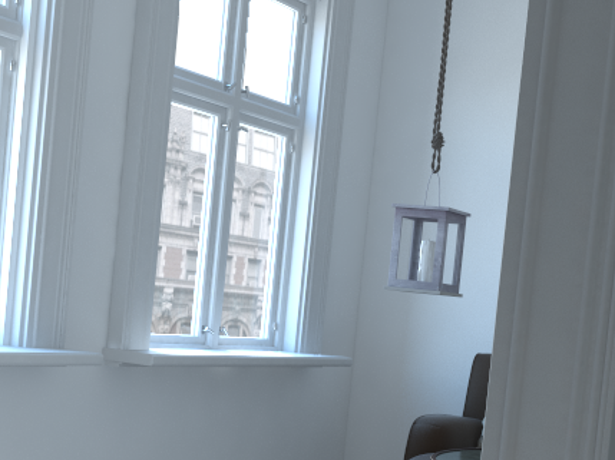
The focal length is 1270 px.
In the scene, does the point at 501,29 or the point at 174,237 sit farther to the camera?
the point at 501,29

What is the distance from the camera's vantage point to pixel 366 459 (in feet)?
20.4

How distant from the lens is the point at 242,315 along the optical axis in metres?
5.62

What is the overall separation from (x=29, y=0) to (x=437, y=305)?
256cm

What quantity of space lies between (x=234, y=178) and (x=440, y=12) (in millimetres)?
1483

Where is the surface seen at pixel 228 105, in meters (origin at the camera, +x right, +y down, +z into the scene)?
(-0.32, -0.50, 5.37)

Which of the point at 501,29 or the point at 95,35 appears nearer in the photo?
the point at 95,35

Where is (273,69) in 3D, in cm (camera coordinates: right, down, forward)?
(-14, -70, 572)

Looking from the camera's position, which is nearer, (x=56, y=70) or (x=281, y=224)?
(x=56, y=70)

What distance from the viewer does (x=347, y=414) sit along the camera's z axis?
630cm

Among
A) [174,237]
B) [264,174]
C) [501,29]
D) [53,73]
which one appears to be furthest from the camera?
[501,29]

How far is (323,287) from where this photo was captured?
590 cm

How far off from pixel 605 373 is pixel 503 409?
0.48 ft

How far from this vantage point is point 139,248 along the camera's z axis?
4777 millimetres

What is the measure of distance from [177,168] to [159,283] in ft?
1.51

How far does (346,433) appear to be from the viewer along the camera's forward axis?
630cm

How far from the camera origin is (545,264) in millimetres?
1594

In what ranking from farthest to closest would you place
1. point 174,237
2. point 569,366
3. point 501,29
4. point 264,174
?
point 501,29 → point 264,174 → point 174,237 → point 569,366

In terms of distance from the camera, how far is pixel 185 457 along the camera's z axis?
5.18 m

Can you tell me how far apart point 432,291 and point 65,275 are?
4.21ft

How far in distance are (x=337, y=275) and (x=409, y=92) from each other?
97cm

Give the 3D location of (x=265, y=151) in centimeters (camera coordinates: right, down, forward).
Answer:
(-18, -34, 571)

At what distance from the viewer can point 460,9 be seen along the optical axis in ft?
20.3
